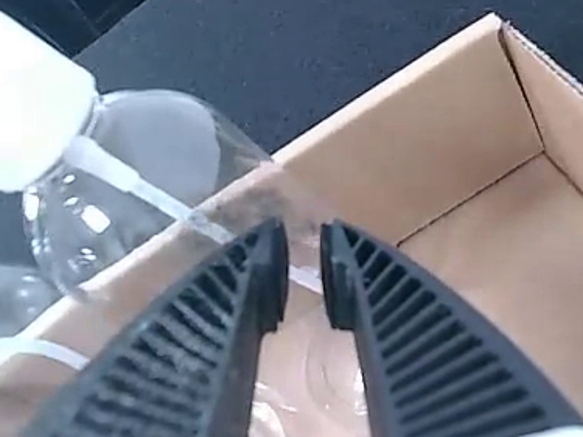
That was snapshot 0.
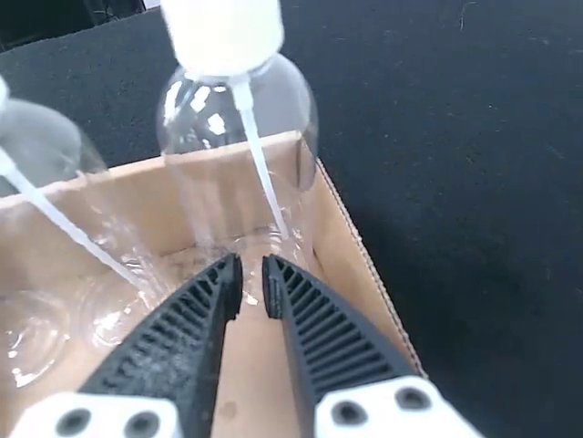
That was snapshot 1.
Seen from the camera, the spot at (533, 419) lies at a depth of 135 millimetres.
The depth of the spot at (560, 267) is 163 millimetres.
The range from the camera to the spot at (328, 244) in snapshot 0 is 130 millimetres.
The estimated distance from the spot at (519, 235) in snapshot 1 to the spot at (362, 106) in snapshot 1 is 97 millimetres.
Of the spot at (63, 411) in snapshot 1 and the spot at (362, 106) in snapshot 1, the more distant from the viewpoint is the spot at (362, 106) in snapshot 1.
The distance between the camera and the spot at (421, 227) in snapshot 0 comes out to 190 millimetres.
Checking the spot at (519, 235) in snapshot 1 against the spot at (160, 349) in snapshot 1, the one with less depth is the spot at (160, 349) in snapshot 1.
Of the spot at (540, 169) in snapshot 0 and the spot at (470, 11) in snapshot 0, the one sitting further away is the spot at (470, 11) in snapshot 0.
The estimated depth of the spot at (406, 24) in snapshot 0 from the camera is 232 millimetres.
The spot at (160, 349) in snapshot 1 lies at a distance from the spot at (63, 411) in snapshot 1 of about 22 millimetres.
